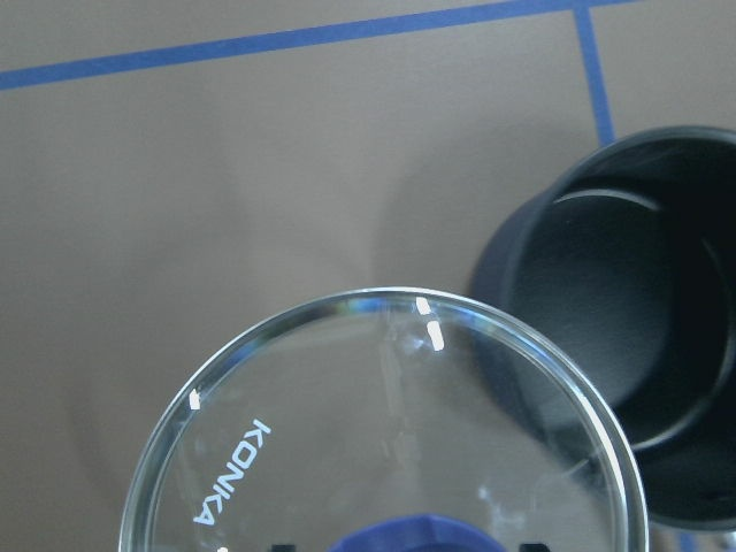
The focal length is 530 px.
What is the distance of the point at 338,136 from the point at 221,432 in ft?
0.58

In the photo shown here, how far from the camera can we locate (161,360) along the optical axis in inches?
11.58

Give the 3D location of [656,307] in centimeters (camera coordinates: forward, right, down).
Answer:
(30.8, 16.7, 1.7)

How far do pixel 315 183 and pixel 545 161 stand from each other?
0.13m

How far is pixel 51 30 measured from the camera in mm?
295

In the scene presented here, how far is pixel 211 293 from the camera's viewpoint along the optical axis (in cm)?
29.7

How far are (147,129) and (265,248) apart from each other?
0.09m

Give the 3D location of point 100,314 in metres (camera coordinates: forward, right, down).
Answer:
(0.293, -0.147, 0.020)

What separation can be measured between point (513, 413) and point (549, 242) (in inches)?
4.87

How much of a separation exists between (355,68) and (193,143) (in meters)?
0.10

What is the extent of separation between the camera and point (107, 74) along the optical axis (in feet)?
0.97

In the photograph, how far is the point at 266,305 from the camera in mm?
298

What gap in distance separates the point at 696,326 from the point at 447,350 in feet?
0.60

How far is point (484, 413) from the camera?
0.721 ft

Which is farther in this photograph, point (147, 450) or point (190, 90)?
point (190, 90)

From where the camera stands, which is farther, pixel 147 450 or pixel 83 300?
pixel 83 300

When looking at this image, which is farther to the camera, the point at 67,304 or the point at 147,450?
the point at 67,304

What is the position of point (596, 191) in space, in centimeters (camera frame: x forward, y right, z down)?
(30.7, 13.1, -5.0)

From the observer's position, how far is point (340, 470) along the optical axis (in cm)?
20.8

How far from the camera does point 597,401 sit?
0.20 meters

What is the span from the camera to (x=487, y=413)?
0.22 metres
